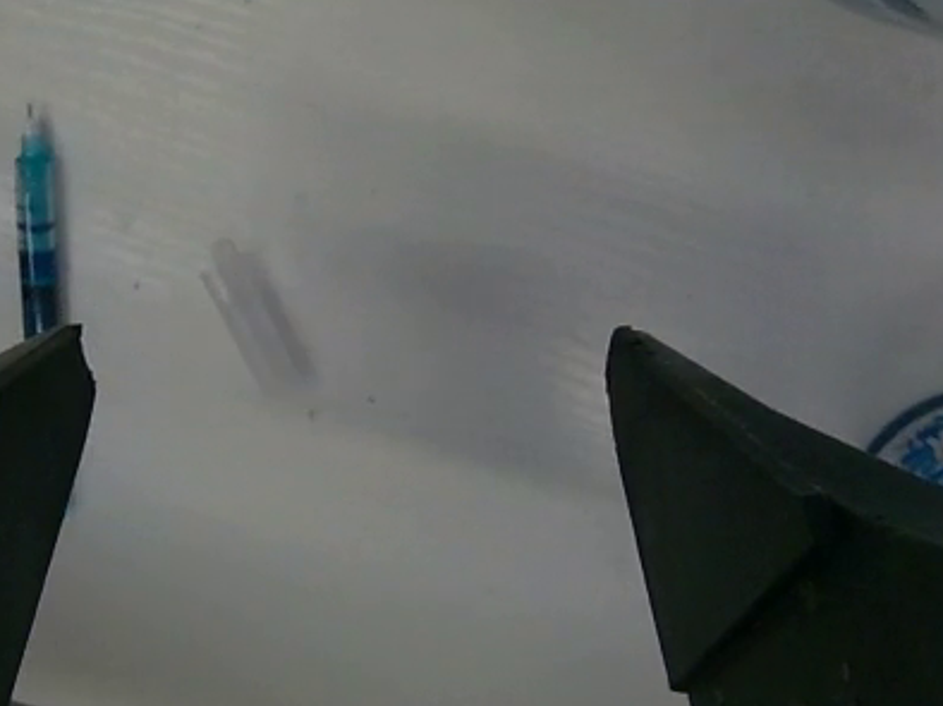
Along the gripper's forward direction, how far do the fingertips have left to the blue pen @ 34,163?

about 3.4 inches

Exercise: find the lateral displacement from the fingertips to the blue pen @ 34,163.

3.3 inches left

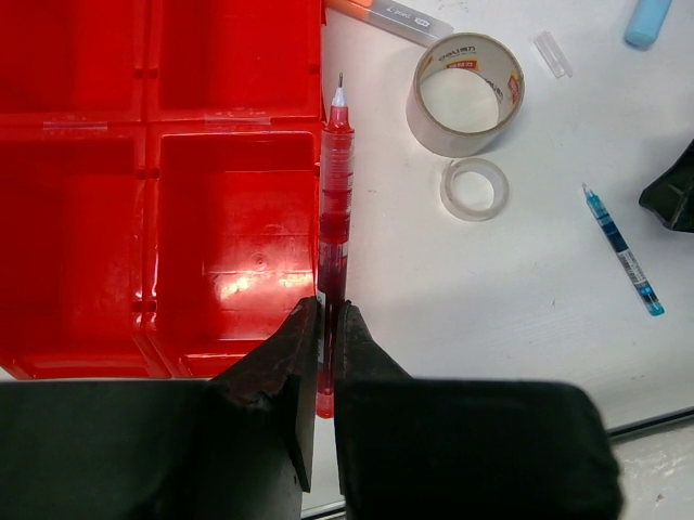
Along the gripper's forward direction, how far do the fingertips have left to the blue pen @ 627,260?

about 5.7 inches

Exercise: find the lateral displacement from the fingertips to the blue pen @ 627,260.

9.3 inches right

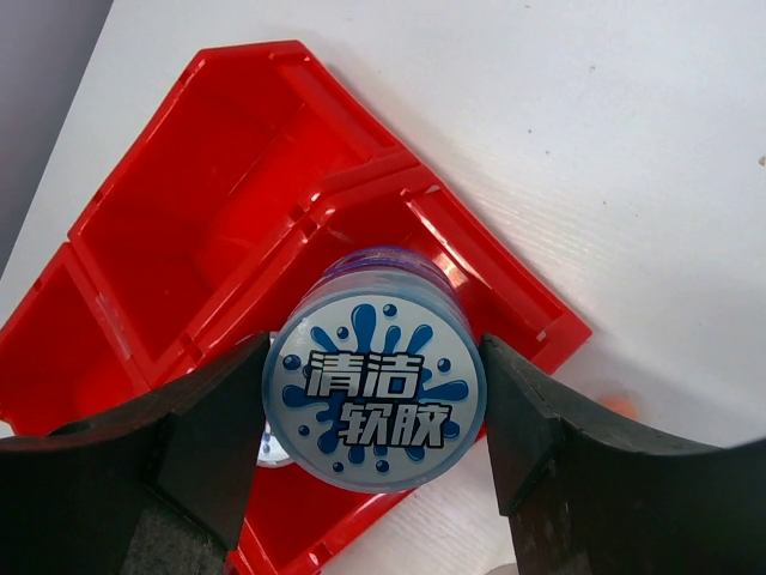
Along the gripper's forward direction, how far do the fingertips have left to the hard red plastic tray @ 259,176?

about 7.1 inches

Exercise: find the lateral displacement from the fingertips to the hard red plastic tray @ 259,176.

3.4 inches left

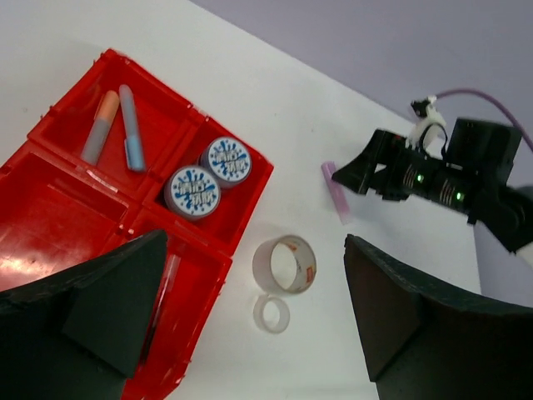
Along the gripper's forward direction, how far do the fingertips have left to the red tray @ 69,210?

about 5.7 inches

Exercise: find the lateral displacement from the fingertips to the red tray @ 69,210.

8.7 inches left

